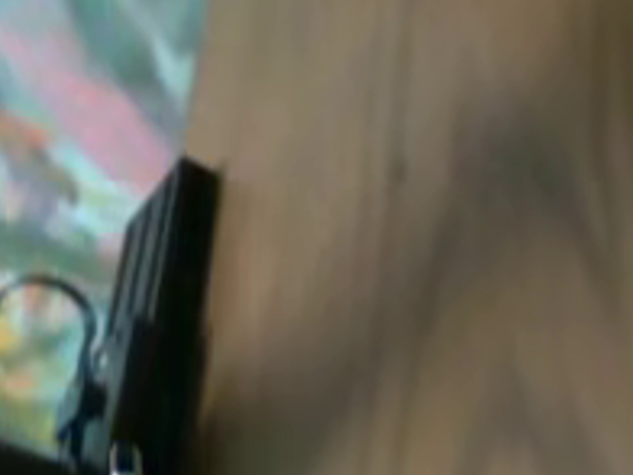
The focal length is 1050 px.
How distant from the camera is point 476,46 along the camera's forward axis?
0.34 metres

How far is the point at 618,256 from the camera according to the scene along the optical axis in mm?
237

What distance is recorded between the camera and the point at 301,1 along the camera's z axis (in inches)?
20.51

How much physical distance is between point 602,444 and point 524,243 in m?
0.07

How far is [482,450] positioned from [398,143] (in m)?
0.14

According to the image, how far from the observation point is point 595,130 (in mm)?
265

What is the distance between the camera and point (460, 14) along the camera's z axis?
357mm

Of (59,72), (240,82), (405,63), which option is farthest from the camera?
(59,72)

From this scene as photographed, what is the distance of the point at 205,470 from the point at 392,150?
0.13 metres

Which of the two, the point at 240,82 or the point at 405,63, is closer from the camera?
the point at 405,63

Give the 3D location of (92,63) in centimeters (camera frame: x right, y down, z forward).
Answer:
(-20.0, -15.4, 92.6)

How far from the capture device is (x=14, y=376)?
1.26m

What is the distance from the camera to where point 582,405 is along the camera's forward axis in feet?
0.73

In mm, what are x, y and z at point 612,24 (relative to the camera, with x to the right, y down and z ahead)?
(69, -51, 280)

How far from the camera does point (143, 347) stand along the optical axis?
42.2 cm

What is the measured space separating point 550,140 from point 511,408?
73 millimetres

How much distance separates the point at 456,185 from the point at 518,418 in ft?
0.29

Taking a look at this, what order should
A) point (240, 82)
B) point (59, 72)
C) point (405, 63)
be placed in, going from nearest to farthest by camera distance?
1. point (405, 63)
2. point (240, 82)
3. point (59, 72)

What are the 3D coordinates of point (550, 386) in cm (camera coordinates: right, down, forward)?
(4.8, 3.2, 23.4)

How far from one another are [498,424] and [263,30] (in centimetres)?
35.2

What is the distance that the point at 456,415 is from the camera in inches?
10.12
